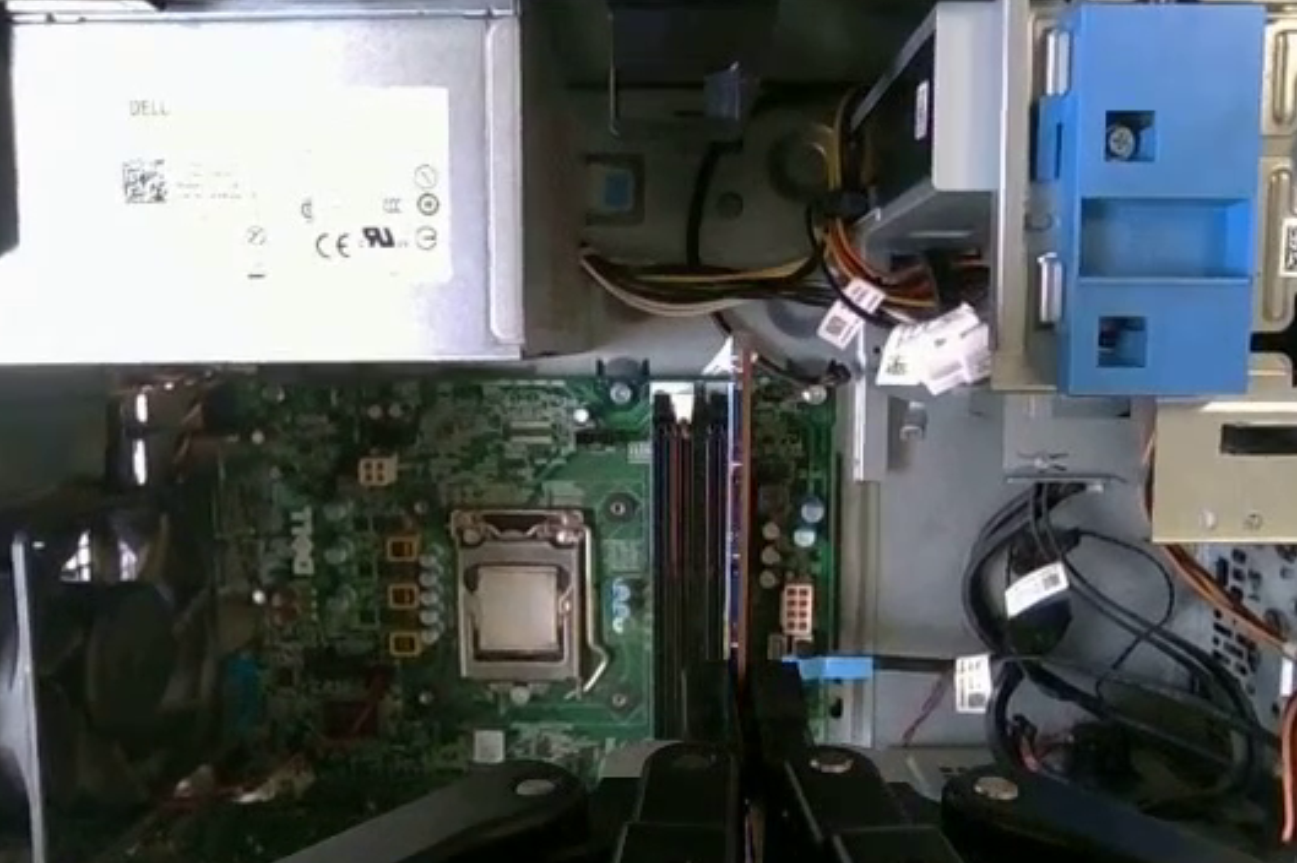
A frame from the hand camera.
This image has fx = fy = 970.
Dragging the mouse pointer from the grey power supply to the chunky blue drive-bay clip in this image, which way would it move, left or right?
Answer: right
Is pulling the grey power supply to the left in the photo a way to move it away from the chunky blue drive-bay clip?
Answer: yes
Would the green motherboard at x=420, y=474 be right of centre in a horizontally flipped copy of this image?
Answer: yes
